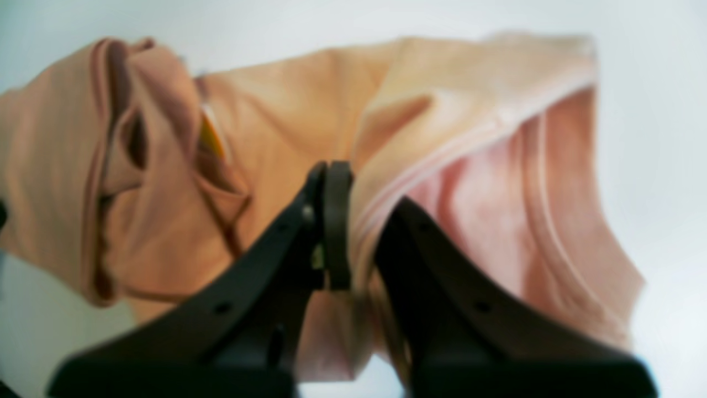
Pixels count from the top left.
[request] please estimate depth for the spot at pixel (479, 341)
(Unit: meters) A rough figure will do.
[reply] 0.05
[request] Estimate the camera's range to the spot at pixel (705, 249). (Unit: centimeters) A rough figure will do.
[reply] 16
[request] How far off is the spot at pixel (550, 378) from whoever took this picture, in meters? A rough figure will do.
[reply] 0.04
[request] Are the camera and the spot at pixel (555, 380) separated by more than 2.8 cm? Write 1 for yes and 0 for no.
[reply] 1
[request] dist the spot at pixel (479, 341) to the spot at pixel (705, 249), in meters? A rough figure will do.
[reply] 0.20
